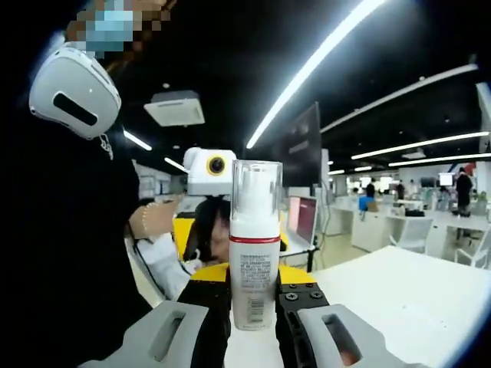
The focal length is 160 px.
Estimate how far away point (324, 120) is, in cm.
337.7
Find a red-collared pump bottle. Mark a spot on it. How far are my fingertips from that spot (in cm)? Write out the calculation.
Where the fingertips would meet: at (268, 257), depth ≈ 12.8 cm
Red-collared pump bottle: at (256, 193), depth ≈ 8.3 cm
Forward = object depth − fingertip depth = 8.3 − 12.8 = -4.5 cm
Right of the fingertips ≈ -1.0 cm
Down from the fingertips ≈ -5.4 cm
Distance = √(forward² + right² + down²) = √((-4.5)² + (-1.0)² + (-5.4)²) = 7.1 cm
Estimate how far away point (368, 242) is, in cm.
226.2
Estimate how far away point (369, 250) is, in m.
2.244
